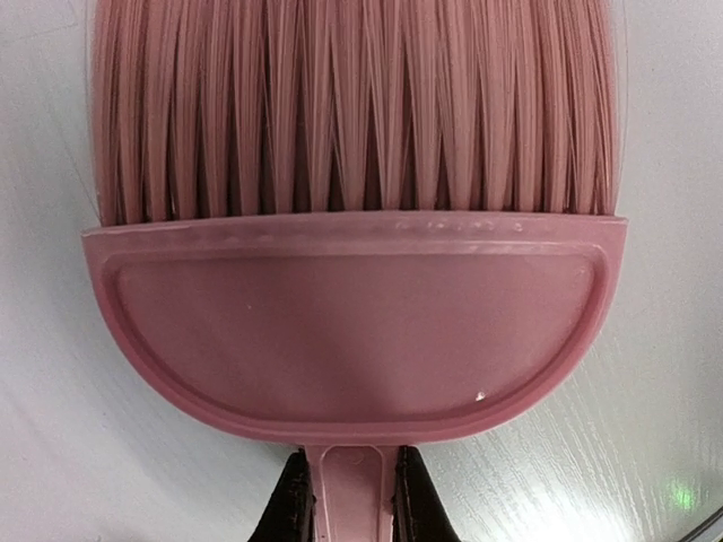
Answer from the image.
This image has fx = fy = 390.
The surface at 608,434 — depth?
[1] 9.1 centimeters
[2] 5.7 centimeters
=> 1
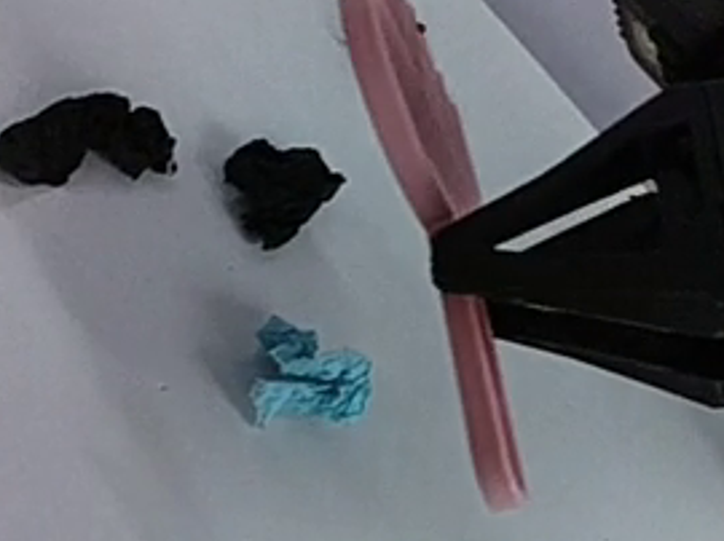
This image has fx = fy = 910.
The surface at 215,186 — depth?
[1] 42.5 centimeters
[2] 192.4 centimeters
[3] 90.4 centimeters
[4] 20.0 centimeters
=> 1
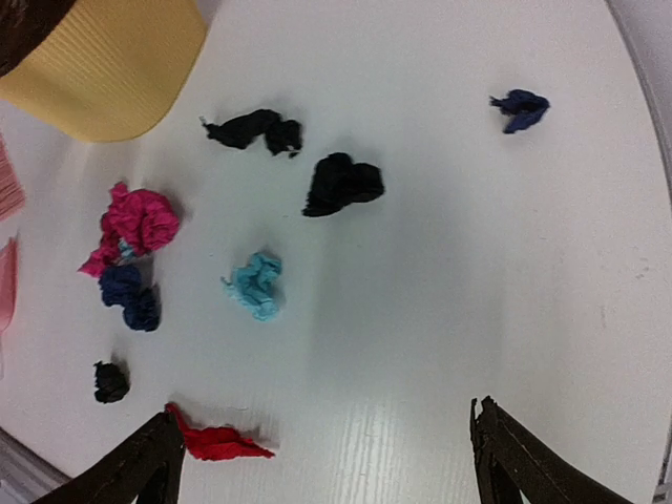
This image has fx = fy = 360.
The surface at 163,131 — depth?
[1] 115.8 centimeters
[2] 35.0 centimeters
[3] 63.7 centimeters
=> 2
